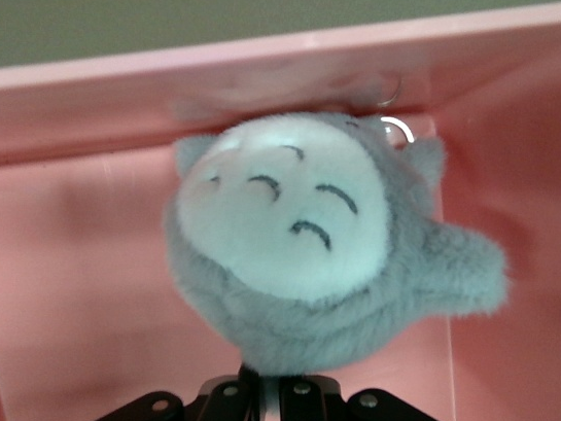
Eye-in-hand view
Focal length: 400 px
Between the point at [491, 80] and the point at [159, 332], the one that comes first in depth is the point at [491, 80].
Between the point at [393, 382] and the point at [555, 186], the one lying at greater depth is the point at [393, 382].
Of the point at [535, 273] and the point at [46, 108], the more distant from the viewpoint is the point at [535, 273].
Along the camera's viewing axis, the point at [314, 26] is 17.0cm out.
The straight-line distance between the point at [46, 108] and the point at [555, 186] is 13.5cm.
